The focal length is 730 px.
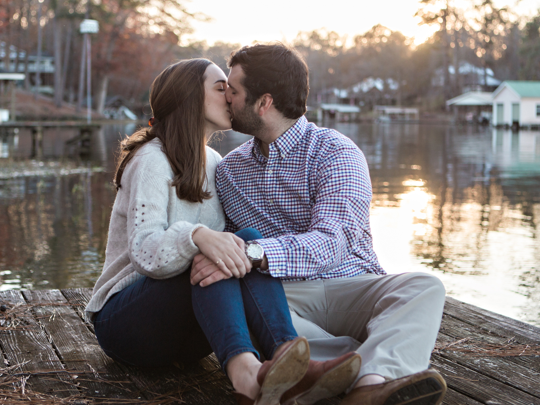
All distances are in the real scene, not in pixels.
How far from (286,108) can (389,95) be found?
7586 cm

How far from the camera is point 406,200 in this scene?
11409 millimetres

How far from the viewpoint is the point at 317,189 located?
270 cm

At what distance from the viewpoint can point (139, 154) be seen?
2596 mm

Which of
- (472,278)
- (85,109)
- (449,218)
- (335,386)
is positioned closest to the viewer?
(335,386)

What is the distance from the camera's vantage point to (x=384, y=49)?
244 feet

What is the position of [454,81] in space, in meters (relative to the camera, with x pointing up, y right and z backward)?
(11.09, 16.91, -66.41)

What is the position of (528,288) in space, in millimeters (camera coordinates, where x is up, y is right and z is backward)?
(-723, 2188, -6173)

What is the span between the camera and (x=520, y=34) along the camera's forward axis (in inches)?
2506

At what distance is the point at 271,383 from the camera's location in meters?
2.00

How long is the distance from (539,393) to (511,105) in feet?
159

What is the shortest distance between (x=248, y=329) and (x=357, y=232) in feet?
1.93

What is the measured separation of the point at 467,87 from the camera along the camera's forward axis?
66.5m

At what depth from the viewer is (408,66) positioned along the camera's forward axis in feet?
241

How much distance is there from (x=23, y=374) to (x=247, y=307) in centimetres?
94

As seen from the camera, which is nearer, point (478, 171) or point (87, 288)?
point (87, 288)

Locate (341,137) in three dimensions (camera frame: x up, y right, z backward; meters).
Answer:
(0.25, 0.27, -2.76)

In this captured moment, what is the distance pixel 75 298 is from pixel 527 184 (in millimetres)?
11481

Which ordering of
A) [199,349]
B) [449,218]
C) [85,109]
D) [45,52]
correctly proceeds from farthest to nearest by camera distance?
[45,52], [85,109], [449,218], [199,349]

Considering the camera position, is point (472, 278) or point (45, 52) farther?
point (45, 52)

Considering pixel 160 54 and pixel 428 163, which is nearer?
pixel 428 163

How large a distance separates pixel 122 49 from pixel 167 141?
1955 inches

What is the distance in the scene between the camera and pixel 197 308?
224 cm
